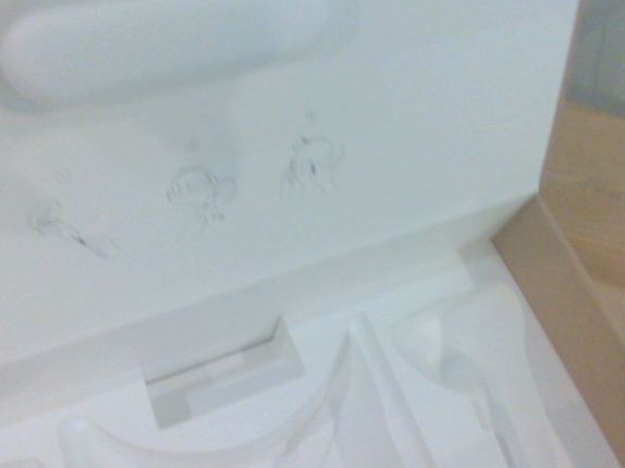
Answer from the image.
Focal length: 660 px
[INFO] the spot at [259, 108]/the raised oval bump at [164, 33] closer to camera: The raised oval bump at [164, 33].
[INFO] the spot at [396, 436] range from camera: 0.434 meters.
[INFO] the spot at [341, 137] camera distance: 0.328 meters.
